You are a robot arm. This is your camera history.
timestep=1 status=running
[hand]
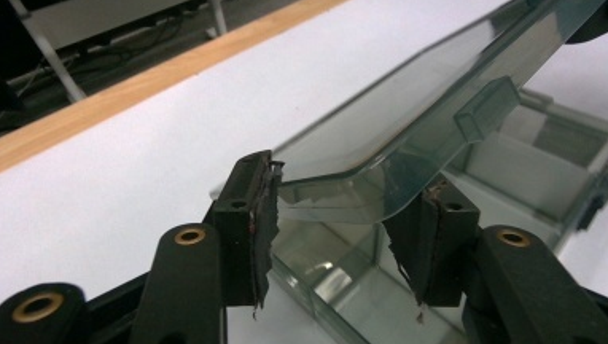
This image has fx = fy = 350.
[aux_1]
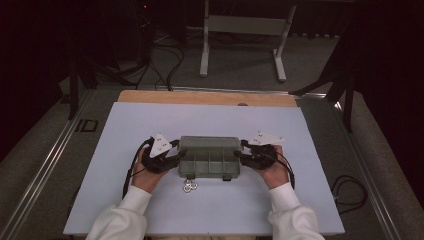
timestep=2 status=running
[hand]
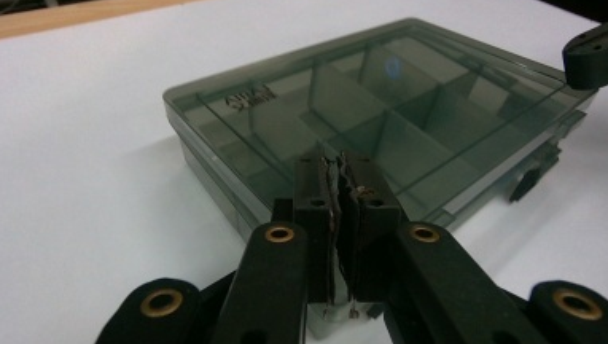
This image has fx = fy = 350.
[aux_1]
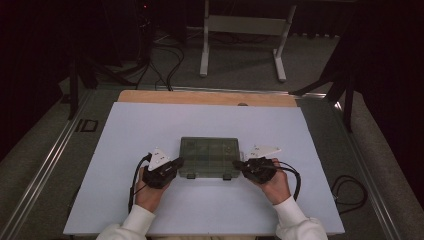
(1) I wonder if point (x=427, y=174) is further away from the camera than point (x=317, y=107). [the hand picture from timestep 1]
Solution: nope
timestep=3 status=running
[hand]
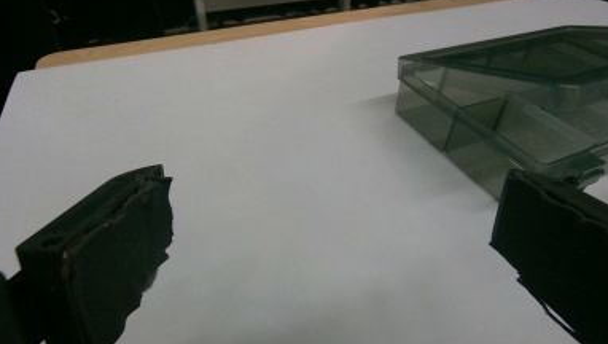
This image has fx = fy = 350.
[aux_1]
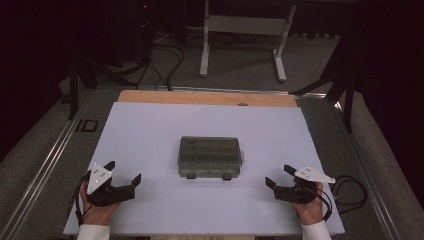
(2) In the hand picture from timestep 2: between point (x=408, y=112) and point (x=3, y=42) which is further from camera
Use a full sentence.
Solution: Measured from the camera, the farther of point (x=408, y=112) and point (x=3, y=42) is point (x=3, y=42).
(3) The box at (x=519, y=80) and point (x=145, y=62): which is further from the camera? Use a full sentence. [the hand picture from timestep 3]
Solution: Looking at the box at (x=519, y=80) and point (x=145, y=62), the one further back is point (x=145, y=62).
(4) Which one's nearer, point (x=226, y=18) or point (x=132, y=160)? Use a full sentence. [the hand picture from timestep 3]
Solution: Between point (x=226, y=18) and point (x=132, y=160), the one more in the foreground is point (x=132, y=160).
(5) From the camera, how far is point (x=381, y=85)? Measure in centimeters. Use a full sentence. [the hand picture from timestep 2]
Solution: Point (x=381, y=85) appears at a camera distance of 24.4 cm.
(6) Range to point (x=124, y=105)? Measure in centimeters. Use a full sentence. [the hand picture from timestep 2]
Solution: Point (x=124, y=105) is at a depth of 23.3 cm.
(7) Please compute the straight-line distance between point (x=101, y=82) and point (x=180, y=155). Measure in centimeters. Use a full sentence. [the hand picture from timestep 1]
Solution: From point (x=101, y=82) to point (x=180, y=155) it is 165.6 cm.
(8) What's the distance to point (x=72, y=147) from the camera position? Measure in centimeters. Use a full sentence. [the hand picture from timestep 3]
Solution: Point (x=72, y=147) is at a depth of 25.7 cm.
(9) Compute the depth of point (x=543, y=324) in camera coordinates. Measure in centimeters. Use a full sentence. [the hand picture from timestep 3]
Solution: Point (x=543, y=324) has a depth from the camera of 16.5 cm.
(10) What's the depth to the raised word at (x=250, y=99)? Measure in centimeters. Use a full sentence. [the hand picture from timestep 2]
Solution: From the lens, the raised word at (x=250, y=99) is about 20.3 cm away.
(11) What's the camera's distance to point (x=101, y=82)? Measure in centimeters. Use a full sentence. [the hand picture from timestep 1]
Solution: Measured from the camera, point (x=101, y=82) is 162.2 cm away.
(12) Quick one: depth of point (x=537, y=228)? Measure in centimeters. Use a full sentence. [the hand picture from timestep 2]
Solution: Point (x=537, y=228) has a depth from the camera of 19.7 cm.
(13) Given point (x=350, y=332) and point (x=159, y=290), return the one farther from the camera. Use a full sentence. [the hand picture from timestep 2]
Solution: Of point (x=350, y=332) and point (x=159, y=290), the more remote from the camera is point (x=350, y=332).
